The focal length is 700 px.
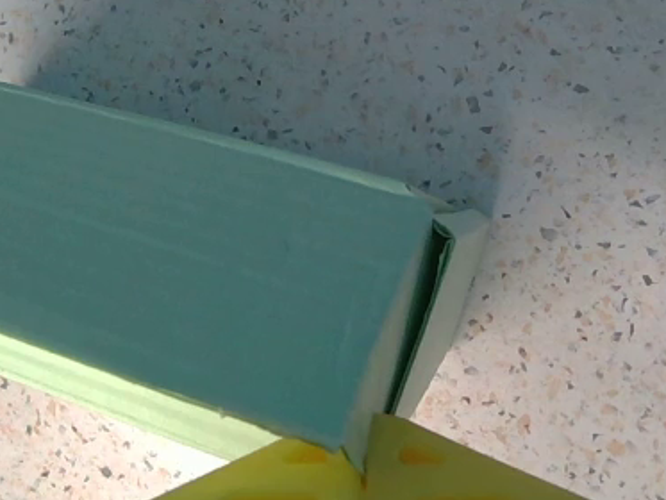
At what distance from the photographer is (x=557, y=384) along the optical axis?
189mm

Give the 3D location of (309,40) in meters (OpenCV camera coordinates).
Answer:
(-0.007, -0.061, 0.199)

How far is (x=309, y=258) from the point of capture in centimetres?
9.9

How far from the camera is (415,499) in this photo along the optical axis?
73mm

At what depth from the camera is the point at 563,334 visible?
187 millimetres

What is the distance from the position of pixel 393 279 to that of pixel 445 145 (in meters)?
0.103

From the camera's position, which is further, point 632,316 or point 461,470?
point 632,316

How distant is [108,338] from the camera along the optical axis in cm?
9.2

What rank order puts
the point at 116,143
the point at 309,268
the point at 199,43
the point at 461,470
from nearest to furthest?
the point at 461,470, the point at 309,268, the point at 116,143, the point at 199,43

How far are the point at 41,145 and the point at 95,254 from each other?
0.030 meters

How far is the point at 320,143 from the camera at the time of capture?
20.1 centimetres

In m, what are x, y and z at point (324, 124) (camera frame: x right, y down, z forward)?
(-0.003, -0.036, 0.200)

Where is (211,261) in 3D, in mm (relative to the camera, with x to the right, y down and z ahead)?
(-17, 2, 99)

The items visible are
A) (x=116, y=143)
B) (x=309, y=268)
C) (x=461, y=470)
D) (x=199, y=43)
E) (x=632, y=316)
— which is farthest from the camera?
(x=199, y=43)

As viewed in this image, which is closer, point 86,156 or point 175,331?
point 175,331

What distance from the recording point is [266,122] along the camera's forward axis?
20.5 cm

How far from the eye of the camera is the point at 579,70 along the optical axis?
17.9 centimetres

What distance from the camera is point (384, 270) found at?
97 millimetres

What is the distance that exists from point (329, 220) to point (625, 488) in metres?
0.131

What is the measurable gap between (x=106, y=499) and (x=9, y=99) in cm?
14.8

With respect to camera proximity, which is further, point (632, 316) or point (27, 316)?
point (632, 316)

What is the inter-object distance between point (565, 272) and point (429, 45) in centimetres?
7.2

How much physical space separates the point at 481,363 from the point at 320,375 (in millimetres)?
117
